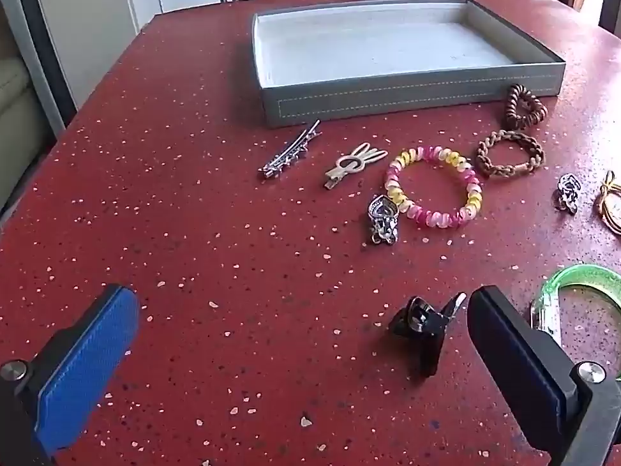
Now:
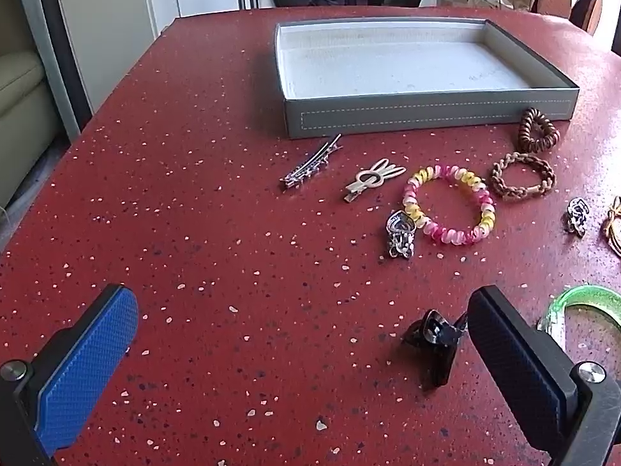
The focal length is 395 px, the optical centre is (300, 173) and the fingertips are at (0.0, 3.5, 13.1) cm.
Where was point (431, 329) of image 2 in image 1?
[417, 317]
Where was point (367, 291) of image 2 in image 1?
[350, 280]
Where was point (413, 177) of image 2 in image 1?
[395, 160]
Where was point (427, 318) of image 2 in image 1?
[411, 305]
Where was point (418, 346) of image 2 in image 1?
[405, 336]
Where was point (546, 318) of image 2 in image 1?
[539, 300]
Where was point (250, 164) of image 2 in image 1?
[229, 156]
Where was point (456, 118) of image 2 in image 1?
[439, 98]
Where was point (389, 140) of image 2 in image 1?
[370, 123]
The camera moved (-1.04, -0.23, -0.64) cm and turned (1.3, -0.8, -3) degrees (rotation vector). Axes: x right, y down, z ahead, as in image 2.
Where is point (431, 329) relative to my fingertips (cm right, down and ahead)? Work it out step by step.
Same point in image 1: (417, 317)
Lens distortion: too large to triangulate
Depth by eye ≈ 16.5 cm
Right of the camera ≈ 6.1 cm
Down from the camera ≈ 7.2 cm
Offset = (right, down, depth) - fingertips = (6.1, 7.2, 16.5) - (0.0, 3.5, 13.1) = (6.1, 3.7, 3.4) cm
Would closing now pinch that exact spot? no
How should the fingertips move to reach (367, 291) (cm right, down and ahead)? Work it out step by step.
Same point in image 1: (350, 280)
Lens distortion: too large to triangulate
Depth by eye ≈ 20.5 cm
Right of the camera ≈ 3.7 cm
Down from the camera ≈ 6.4 cm
Offset = (right, down, depth) - fingertips = (3.7, 6.4, 20.5) - (0.0, 3.5, 13.1) = (3.7, 2.9, 7.4) cm
Would closing now pinch that exact spot? no
